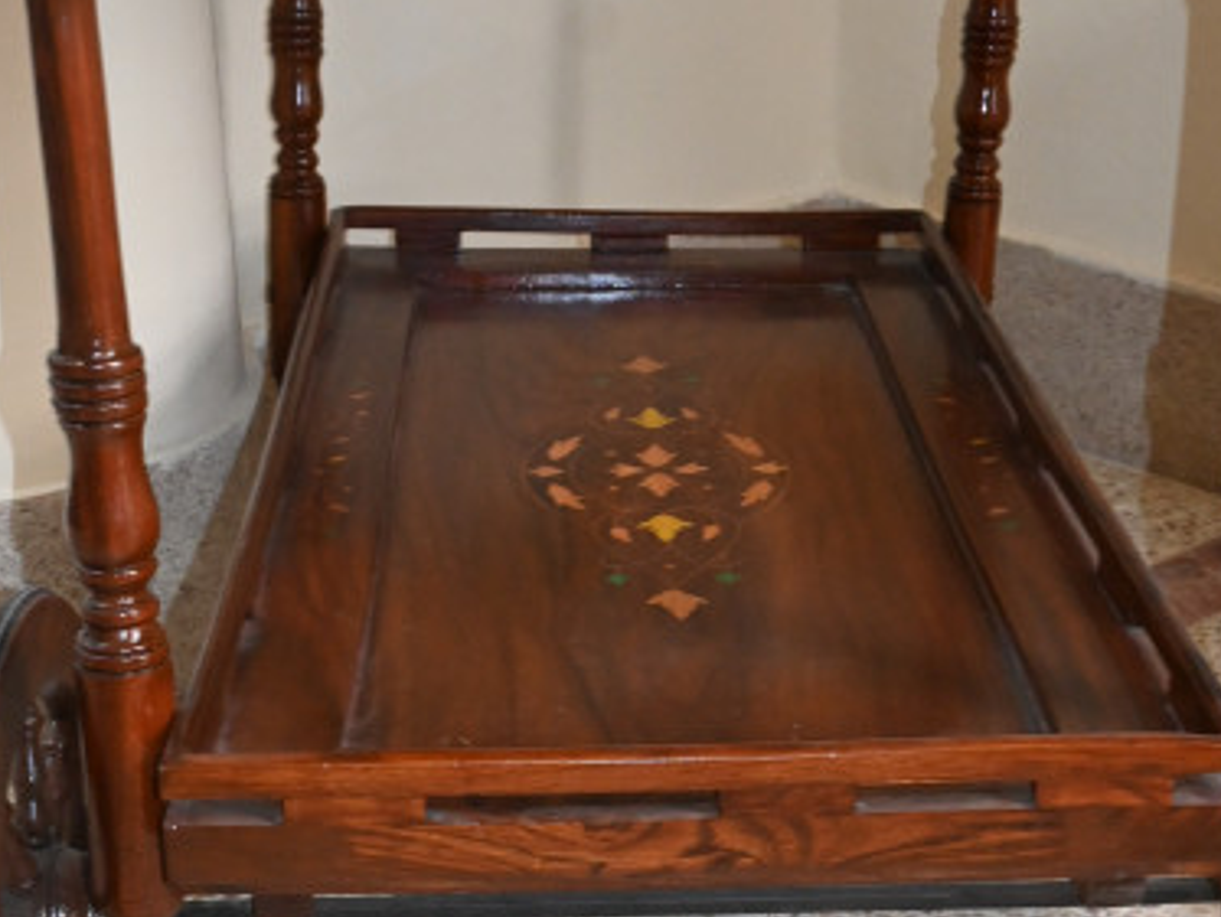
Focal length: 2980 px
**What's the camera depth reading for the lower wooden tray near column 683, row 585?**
126 cm

